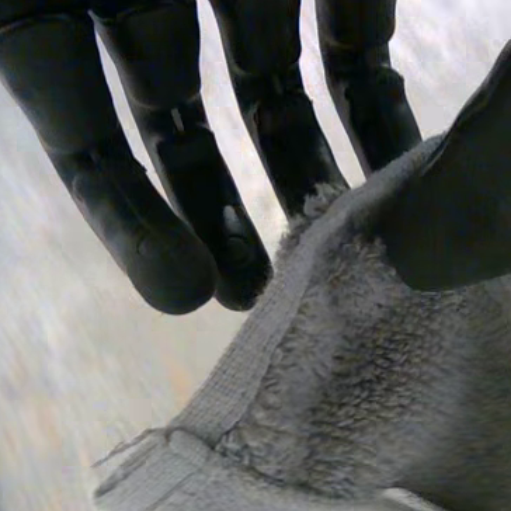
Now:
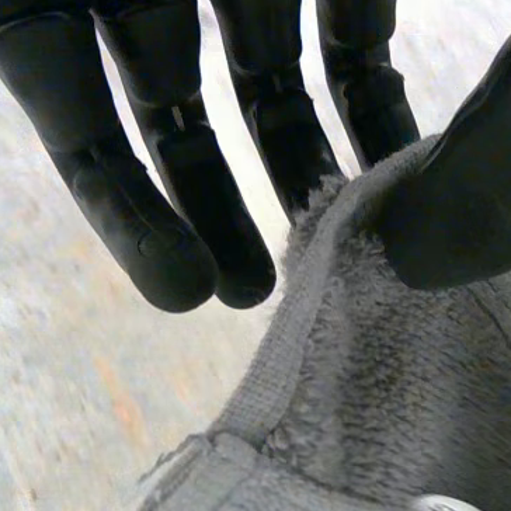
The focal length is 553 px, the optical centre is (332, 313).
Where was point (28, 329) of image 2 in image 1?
[98, 311]
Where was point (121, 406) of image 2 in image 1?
[180, 390]
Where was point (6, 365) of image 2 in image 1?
[76, 344]
